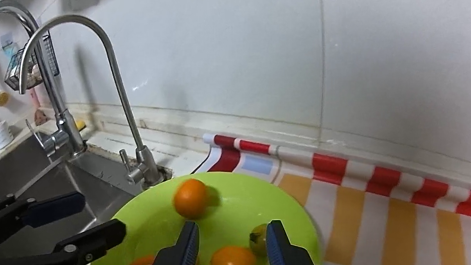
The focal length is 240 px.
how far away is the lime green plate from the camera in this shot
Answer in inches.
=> About 9.3 in
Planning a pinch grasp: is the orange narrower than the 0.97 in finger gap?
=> No
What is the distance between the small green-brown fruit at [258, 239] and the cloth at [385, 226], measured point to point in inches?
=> About 5.6 in
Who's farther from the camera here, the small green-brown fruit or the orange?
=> The orange
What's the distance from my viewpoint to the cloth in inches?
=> About 8.5 in
